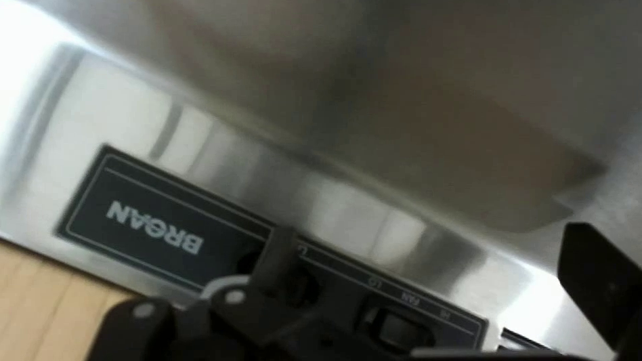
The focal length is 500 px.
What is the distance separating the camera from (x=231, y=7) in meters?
0.131

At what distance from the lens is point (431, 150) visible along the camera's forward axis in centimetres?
15.2

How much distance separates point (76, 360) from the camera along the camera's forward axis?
147 millimetres

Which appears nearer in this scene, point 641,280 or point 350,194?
point 641,280

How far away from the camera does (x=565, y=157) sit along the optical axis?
13.6 centimetres

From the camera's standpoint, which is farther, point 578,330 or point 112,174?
point 578,330

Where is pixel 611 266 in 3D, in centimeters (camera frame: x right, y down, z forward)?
(7.7, 2.3, 12.9)

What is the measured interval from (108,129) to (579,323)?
0.184m

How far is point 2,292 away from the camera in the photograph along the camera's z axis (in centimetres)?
14.6

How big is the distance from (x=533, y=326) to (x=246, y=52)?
0.468ft

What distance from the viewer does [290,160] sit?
169 millimetres

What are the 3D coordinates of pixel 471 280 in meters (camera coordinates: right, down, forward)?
(0.055, 0.037, 0.180)

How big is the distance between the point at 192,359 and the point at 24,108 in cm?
9.5

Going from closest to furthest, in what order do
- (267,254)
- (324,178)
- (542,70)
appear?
(542,70) → (267,254) → (324,178)

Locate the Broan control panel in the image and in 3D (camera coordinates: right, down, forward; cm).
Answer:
(337, 282), at (0.6, 3.5, 16.8)

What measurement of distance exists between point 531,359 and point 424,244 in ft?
0.274

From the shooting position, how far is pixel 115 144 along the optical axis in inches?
6.18

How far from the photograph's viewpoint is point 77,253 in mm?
150
